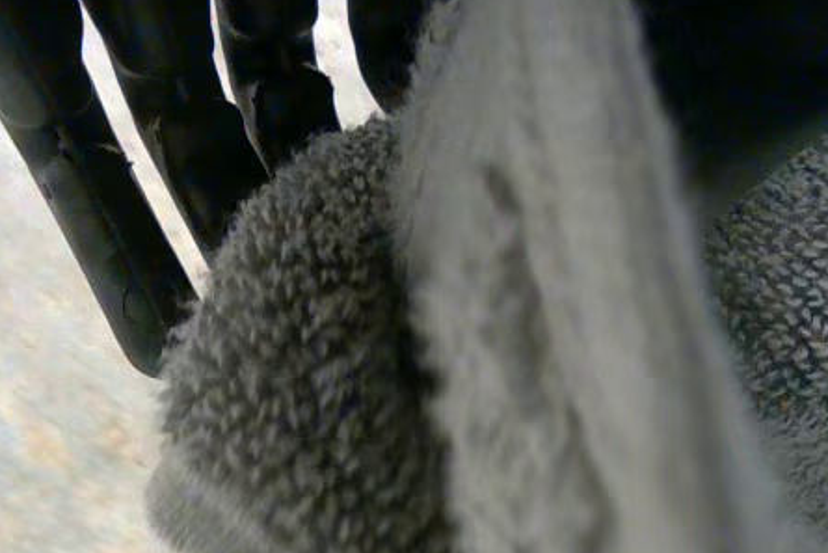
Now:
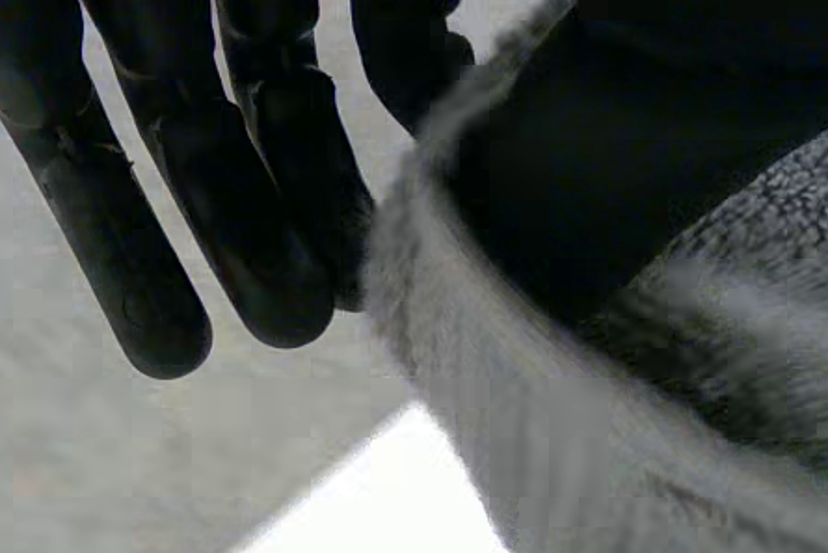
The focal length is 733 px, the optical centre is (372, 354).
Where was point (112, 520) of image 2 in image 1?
out of view
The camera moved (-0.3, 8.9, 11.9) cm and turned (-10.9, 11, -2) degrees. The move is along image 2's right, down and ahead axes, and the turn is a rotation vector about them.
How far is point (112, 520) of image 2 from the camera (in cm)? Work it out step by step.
Same point in image 1: out of view, so can't triangulate
Depth ≈ 56.3 cm
